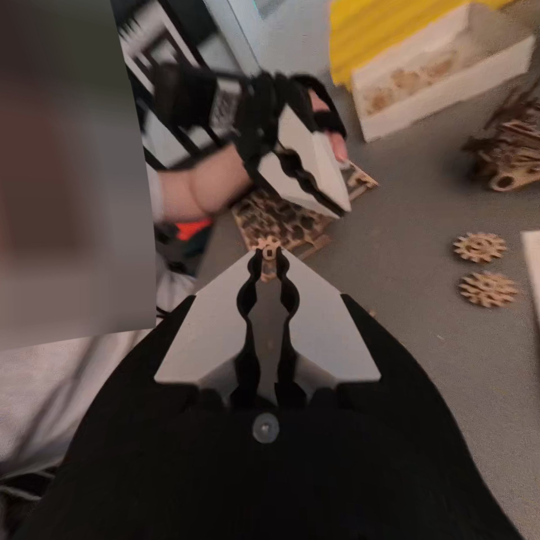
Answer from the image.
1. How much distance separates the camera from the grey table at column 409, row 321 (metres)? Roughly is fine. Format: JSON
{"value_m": 0.19}
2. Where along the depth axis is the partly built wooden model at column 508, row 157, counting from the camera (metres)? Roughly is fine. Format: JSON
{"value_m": 0.18}
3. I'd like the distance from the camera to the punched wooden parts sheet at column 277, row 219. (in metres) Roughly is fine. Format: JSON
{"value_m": 0.34}
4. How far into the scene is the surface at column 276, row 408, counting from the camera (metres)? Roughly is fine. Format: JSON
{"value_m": 0.20}
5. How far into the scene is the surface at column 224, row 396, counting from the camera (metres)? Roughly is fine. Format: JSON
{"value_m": 0.07}
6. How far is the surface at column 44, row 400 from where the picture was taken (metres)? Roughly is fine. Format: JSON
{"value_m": 0.24}
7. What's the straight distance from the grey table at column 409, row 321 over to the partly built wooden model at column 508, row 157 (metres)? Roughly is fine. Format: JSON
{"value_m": 0.15}
